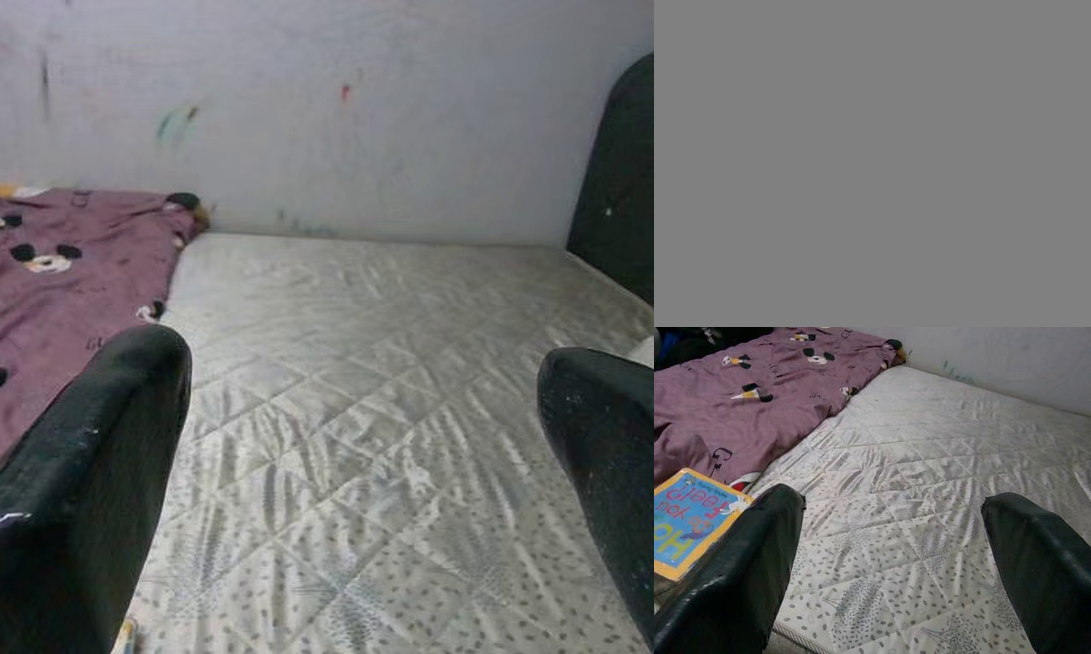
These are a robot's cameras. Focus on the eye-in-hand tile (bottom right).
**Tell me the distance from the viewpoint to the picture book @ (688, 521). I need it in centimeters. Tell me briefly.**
The picture book @ (688, 521) lies at roughly 48.7 centimeters from the camera.

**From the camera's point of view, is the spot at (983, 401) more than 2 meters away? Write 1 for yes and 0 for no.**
0

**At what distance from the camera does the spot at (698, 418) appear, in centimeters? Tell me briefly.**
The spot at (698, 418) is at a depth of 72.5 centimeters.

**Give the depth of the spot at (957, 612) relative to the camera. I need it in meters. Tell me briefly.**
The camera sees the spot at (957, 612) at a depth of 0.453 meters.

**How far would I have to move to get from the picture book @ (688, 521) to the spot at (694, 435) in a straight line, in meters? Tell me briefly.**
The distance separating the picture book @ (688, 521) and the spot at (694, 435) is roughly 0.198 meters.

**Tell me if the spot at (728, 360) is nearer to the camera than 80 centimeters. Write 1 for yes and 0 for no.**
0

